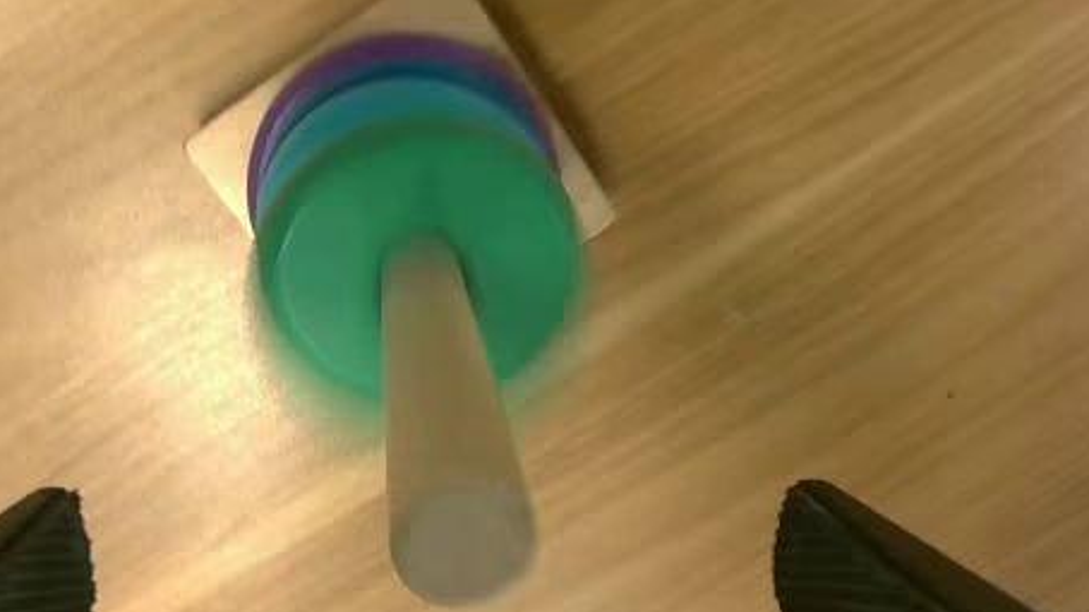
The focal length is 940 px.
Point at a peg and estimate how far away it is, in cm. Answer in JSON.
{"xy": [444, 423], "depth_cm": 10.1}
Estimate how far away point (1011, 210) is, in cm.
27.8
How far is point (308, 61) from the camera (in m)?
0.241
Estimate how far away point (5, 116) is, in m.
0.259
